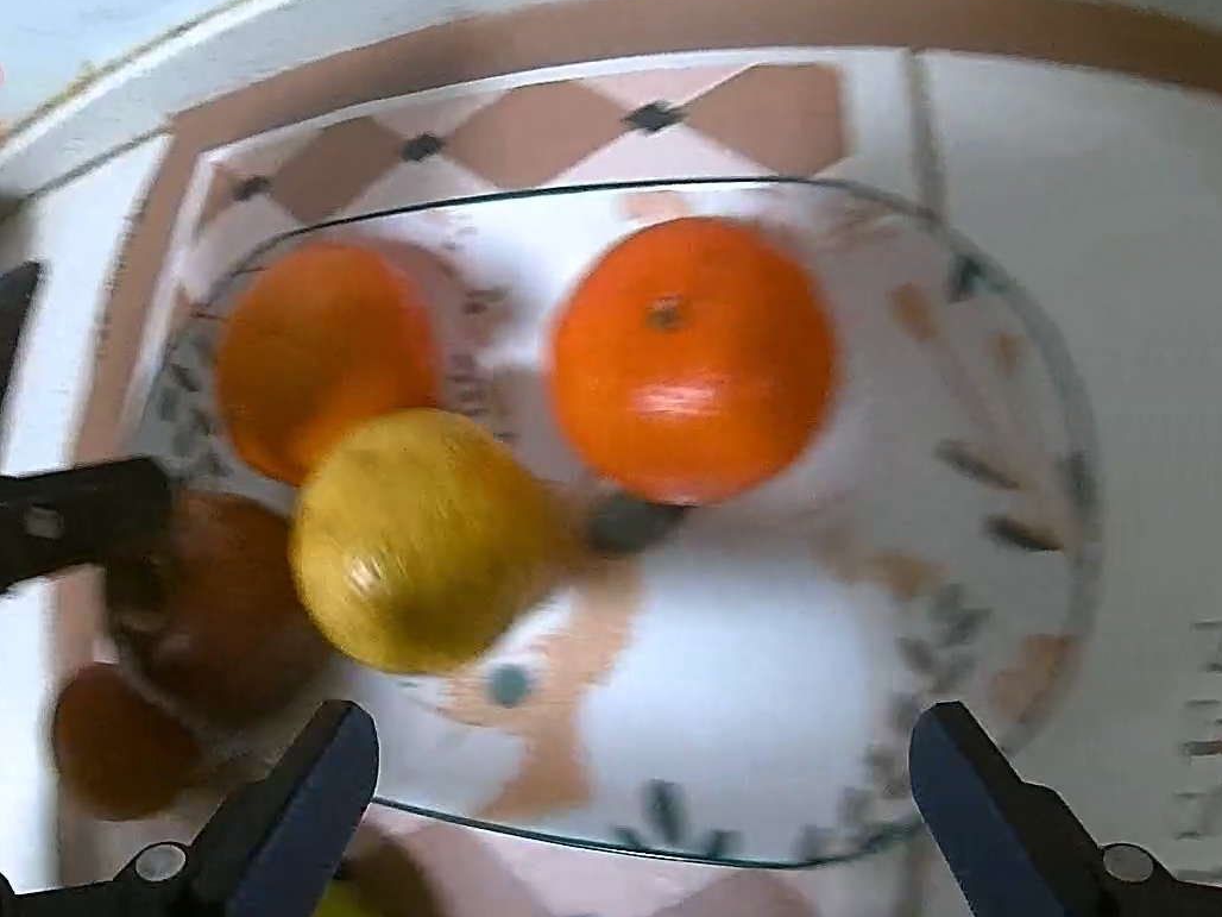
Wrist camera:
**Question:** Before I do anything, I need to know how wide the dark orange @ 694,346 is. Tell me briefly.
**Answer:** Around 5.6 centimetres across.

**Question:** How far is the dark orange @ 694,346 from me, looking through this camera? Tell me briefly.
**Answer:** 13.4 centimetres, roughly.

